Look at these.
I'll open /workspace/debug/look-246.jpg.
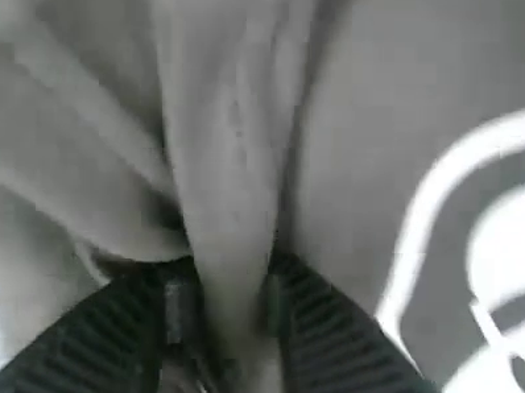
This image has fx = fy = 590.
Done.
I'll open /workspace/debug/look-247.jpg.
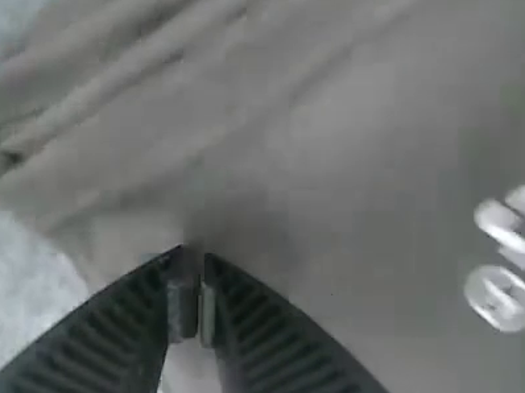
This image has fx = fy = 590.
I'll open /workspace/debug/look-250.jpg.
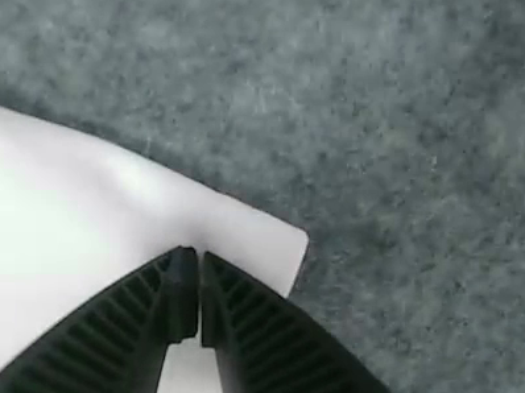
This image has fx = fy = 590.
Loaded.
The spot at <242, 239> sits 5.0 inches from the camera.
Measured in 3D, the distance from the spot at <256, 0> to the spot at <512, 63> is 2.2 inches.
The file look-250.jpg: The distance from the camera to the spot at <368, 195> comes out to 5.1 inches.
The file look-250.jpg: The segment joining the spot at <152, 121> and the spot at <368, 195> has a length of 1.9 inches.
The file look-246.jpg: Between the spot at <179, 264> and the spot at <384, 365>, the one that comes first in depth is the spot at <384, 365>.
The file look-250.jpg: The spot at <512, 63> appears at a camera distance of 5.0 inches.
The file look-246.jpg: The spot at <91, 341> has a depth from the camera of 3.9 inches.
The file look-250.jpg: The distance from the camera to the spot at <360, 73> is 4.8 inches.
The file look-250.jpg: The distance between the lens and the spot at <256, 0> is 4.5 inches.
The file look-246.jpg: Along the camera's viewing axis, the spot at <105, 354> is 3.8 inches out.
